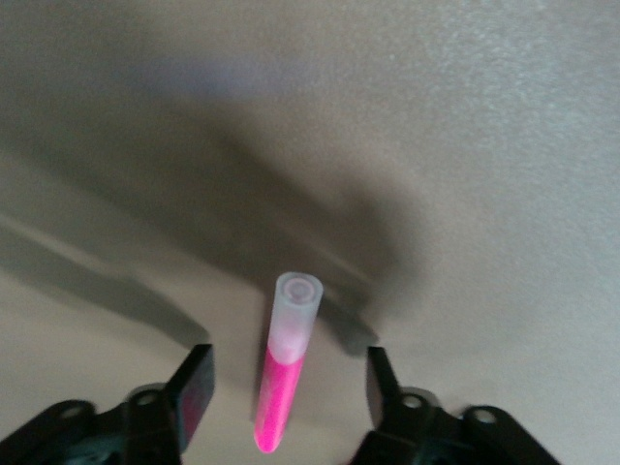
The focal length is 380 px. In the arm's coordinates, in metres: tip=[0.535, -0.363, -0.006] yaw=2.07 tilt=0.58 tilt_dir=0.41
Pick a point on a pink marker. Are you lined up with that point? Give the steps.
Pink marker: pixel (279, 393)
Spot straight below the gripper: (288, 378)
Error right in the image: about -0.004 m
Error up in the image: about -0.005 m
Image right, in the arm's axes = (cos(yaw), sin(yaw)) = (cos(2.07), sin(2.07)) = (-0.479, 0.878)
Image up, in the arm's axes = (-sin(yaw), cos(yaw)) = (-0.878, -0.479)
Move = error right * image right + error up * image up = -0.004 * (-0.479, 0.878) + (-0.005) * (-0.878, -0.479) = (0.006, -0.001) m
Goal = tip + move = (0.535, -0.363) + (0.006, -0.001) = (0.541, -0.364) m
Distance to move = sqrt(0.006^2 + (-0.001)^2) = 0.006 m
Lined up (within 0.02 m)? 0.006 < 0.02, so yes
